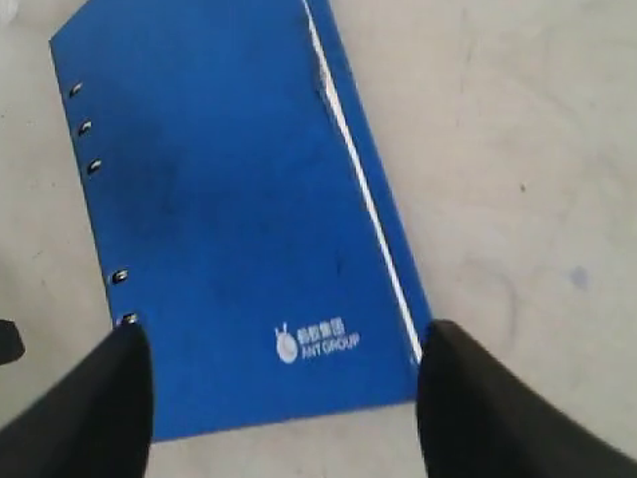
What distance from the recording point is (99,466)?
0.288 feet

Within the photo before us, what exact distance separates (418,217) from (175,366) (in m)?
0.119

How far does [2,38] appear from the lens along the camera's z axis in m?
0.411

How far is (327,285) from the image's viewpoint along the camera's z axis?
0.198 m

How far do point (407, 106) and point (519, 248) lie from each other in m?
0.052

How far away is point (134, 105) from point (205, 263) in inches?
3.07

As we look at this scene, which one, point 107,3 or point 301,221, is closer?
point 301,221

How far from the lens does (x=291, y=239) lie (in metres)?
0.208

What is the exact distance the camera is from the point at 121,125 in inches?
10.88

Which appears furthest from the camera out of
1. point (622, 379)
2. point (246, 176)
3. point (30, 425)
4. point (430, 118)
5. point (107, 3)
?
point (107, 3)

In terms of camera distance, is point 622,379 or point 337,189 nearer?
point 622,379

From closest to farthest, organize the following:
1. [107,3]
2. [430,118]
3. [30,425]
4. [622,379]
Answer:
[30,425], [622,379], [430,118], [107,3]

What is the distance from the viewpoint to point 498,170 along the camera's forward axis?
0.173 meters

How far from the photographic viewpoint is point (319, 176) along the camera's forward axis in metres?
0.198

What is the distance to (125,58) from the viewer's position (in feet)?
0.884

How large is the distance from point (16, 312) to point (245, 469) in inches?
9.68

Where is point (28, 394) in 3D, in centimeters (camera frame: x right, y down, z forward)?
(-19.0, 10.2, 43.4)

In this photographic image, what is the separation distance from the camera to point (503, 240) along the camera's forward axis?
0.573 feet

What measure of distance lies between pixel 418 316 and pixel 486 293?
1.9cm

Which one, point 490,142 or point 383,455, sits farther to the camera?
point 383,455

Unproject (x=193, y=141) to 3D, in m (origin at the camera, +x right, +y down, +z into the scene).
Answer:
(-0.046, -0.036, 0.241)

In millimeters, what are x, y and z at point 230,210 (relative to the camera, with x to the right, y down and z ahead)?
(-31, -10, 228)

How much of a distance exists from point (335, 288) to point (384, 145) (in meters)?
0.046
